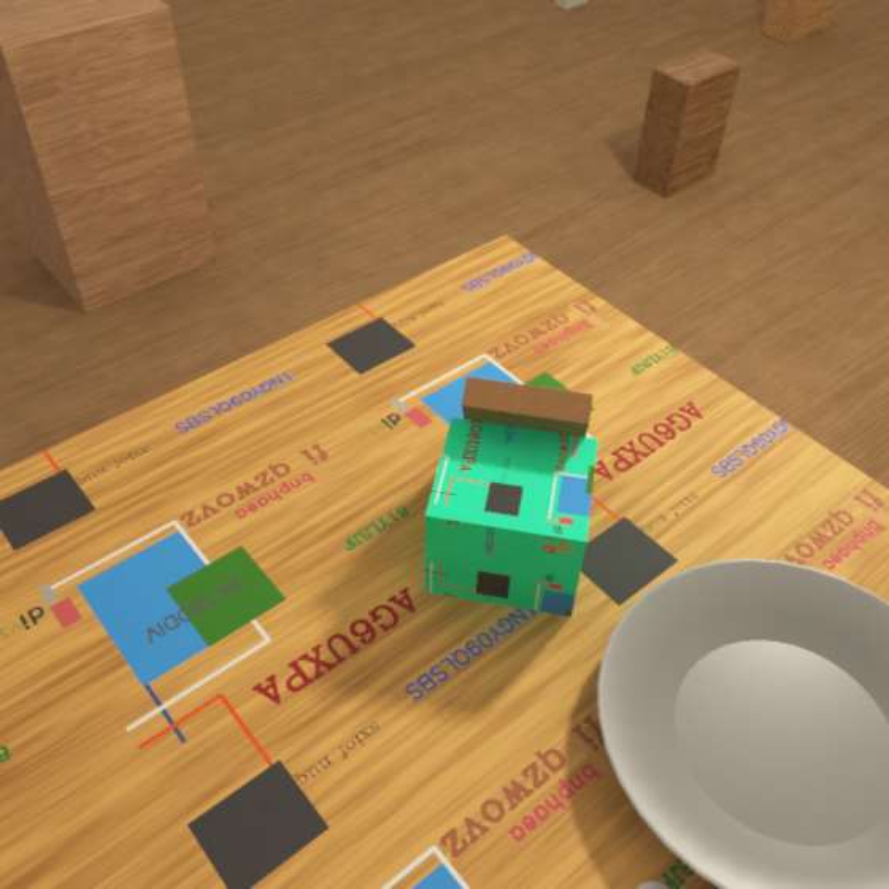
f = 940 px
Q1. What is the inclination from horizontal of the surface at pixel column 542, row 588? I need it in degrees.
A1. 90

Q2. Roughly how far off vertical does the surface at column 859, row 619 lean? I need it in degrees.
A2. 63

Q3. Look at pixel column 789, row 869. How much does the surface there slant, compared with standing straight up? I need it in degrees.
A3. 65

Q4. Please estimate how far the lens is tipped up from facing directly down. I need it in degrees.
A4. 44

